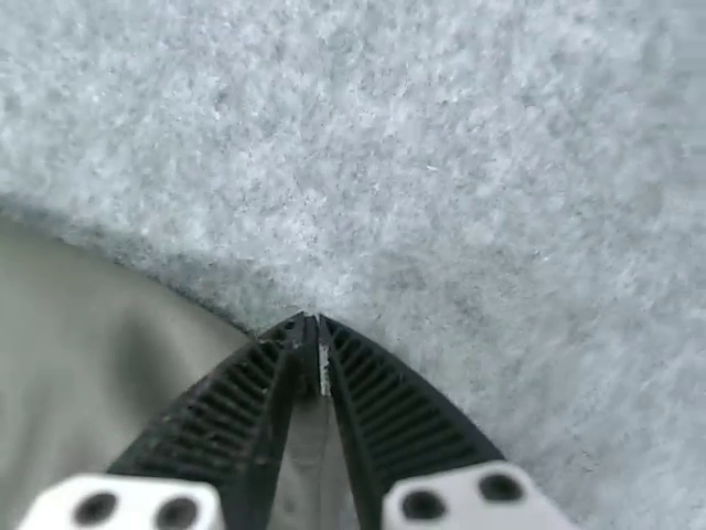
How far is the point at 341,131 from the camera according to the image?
13.6 centimetres

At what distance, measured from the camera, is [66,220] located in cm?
14.2

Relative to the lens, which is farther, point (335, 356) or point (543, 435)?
point (543, 435)

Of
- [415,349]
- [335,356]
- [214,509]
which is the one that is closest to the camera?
[214,509]

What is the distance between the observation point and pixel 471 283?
0.486ft

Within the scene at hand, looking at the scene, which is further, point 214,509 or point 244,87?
point 244,87

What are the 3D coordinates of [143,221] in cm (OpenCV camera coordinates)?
(-5.8, -1.0, 14.3)

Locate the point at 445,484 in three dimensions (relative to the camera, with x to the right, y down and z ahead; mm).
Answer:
(15, 34, 76)

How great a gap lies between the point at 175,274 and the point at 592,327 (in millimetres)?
124

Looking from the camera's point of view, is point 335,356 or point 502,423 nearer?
point 335,356

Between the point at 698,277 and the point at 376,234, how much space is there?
9.2 centimetres

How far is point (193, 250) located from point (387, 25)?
0.264 ft

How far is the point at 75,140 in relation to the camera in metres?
0.14

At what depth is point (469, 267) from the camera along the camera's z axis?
0.481ft

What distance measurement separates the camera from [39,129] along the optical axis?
0.442 feet

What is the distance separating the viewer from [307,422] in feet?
0.46

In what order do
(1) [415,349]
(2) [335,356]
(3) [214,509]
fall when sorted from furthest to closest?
1. (1) [415,349]
2. (2) [335,356]
3. (3) [214,509]

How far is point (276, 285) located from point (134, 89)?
65mm

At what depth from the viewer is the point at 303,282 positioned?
15.0cm

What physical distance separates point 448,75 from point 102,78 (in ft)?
0.30

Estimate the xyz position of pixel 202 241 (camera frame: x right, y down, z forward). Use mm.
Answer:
(-42, -5, 145)

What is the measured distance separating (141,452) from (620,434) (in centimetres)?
14.4

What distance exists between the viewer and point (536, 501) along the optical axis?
0.07m
